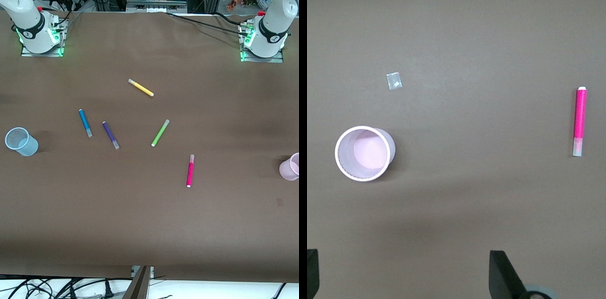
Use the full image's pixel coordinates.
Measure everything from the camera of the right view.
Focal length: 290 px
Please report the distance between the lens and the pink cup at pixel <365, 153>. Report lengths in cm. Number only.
53.2

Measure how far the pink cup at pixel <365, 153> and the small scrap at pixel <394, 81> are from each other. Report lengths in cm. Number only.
14.5

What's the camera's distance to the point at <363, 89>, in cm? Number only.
52.8

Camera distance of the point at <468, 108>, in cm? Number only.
55.2

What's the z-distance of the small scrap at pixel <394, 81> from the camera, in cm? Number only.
53.3

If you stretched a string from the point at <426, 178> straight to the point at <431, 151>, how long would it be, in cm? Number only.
5.3

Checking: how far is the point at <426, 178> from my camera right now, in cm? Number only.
55.9

